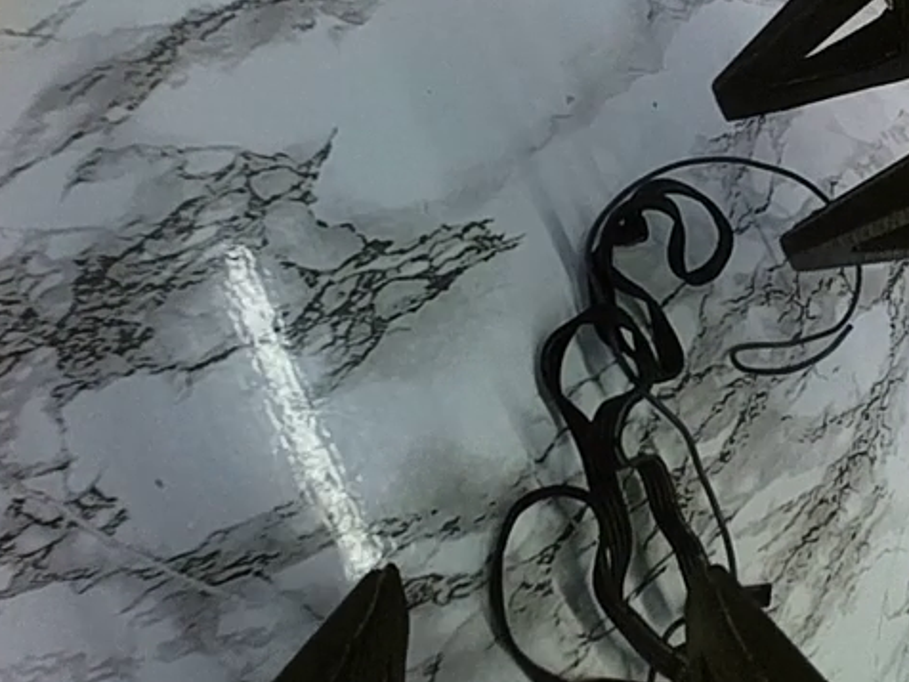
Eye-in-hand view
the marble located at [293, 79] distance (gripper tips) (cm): 14.5
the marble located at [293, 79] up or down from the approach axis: up
